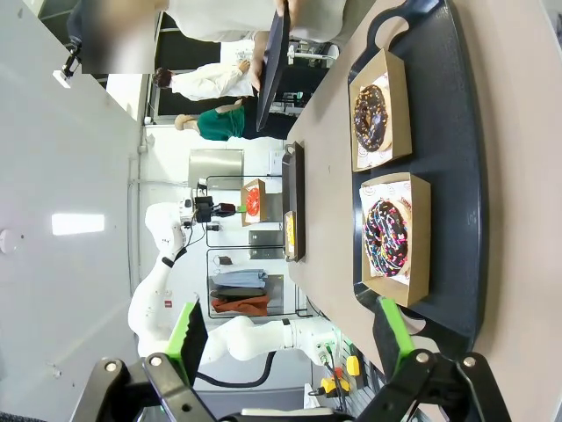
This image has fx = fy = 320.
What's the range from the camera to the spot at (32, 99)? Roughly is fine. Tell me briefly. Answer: Roughly 1.6 m from the viewpoint.
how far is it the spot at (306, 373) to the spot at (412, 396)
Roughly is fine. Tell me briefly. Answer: Straight line: 4.9 m.
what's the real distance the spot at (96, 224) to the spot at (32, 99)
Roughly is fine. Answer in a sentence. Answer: It comes to 1.5 m.
